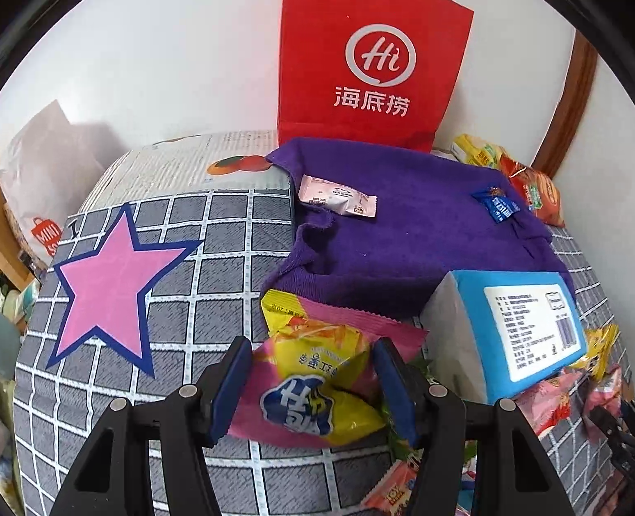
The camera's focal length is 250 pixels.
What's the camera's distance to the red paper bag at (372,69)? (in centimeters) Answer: 22.7 cm, roughly.
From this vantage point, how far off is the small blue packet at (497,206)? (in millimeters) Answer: Roughly 280 mm from the viewpoint.
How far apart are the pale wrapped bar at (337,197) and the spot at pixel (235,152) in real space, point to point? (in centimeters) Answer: Looks like 18.7 cm.
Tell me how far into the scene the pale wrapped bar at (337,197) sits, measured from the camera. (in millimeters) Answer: The camera is 225 mm from the pale wrapped bar at (337,197).
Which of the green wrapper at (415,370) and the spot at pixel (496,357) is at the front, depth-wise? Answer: The green wrapper at (415,370) is closest.
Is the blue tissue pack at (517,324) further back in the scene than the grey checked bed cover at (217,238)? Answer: no
